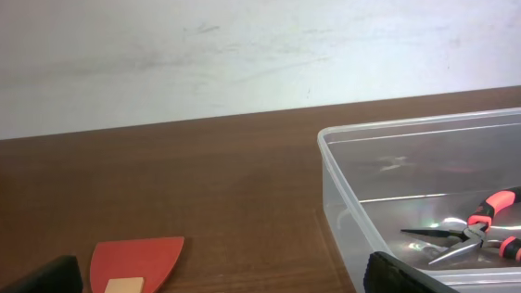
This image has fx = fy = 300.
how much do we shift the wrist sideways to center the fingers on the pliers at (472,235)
23.2 centimeters right
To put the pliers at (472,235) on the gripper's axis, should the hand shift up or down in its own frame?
down
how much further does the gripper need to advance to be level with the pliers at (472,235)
about 15.0 centimeters
